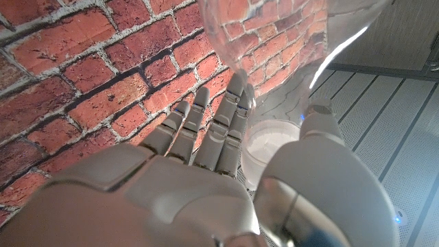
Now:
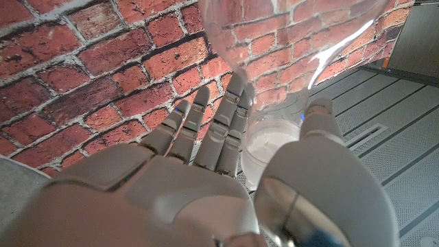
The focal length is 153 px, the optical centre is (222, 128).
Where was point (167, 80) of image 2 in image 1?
[104, 126]
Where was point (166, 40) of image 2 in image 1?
[93, 84]
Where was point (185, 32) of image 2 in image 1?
[115, 71]
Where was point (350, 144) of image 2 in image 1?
hidden
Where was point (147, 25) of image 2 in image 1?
[63, 72]
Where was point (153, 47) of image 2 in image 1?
[78, 94]
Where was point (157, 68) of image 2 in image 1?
[88, 115]
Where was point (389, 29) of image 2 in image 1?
[313, 35]
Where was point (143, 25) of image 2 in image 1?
[58, 72]
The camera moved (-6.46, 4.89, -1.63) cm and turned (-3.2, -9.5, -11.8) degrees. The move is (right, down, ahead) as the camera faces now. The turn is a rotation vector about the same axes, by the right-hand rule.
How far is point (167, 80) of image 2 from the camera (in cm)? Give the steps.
Match in image 1: (104, 126)
Lens distortion: small
With the camera's turn undone = (104, 126) rotated by (3.2, 9.5, 11.8) degrees = (143, 99)
Parallax in x = 143 - 167 = -24 px
Pixels from centre = 143 - 222 = -79 px
Depth = (focal length * move right - pixels from centre * move ahead) / parallax = (153 * (-6.46) - (-79) * (-1.63)) / (-24) = (-988.38 - 128.77) / (-24) = -1117.15 / (-24) = 46.5 cm
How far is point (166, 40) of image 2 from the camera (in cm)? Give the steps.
Match in image 1: (93, 84)
Lens distortion: small, but non-square pixels can throw off triangulation
Depth: about 42.5 cm
